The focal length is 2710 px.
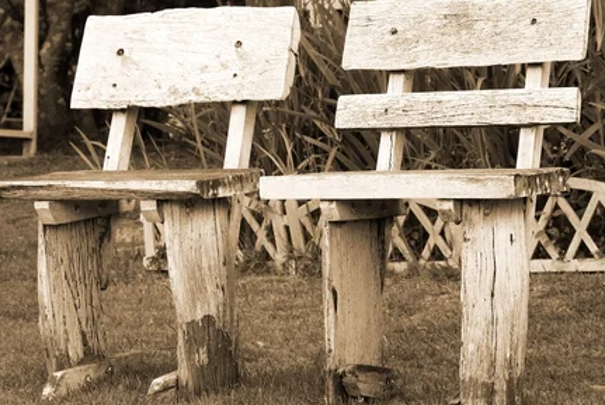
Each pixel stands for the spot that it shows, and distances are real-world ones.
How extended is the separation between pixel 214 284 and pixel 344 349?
16.5 inches

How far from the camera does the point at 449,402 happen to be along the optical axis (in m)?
7.30

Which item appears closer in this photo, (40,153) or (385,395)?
(385,395)

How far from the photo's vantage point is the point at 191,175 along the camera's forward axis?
7748 millimetres

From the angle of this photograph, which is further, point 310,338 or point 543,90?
point 310,338

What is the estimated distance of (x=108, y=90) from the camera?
28.6ft

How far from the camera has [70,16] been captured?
2200 cm

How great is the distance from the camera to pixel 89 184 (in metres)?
7.52

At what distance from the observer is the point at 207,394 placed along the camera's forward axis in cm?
773

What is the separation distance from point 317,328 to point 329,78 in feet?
6.45

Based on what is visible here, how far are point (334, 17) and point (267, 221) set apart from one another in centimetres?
95

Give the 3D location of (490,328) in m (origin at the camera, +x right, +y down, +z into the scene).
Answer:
(0.49, 0.33, 7.11)

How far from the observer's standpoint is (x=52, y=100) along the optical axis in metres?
22.0

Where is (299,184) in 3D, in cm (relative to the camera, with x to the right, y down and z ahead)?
(-1, -5, 722)

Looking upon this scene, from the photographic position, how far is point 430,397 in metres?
7.71

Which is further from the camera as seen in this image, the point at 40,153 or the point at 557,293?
the point at 40,153

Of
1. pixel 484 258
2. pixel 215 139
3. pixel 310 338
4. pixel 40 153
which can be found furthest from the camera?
pixel 40 153

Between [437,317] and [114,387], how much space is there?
228 centimetres

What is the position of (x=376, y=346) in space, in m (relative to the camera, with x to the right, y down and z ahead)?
(0.22, 0.42, 7.86)

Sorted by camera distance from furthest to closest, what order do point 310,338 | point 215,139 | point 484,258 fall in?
point 215,139 → point 310,338 → point 484,258

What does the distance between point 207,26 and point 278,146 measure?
12.6ft

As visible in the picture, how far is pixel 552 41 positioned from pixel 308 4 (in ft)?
19.7

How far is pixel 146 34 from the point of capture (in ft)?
28.4
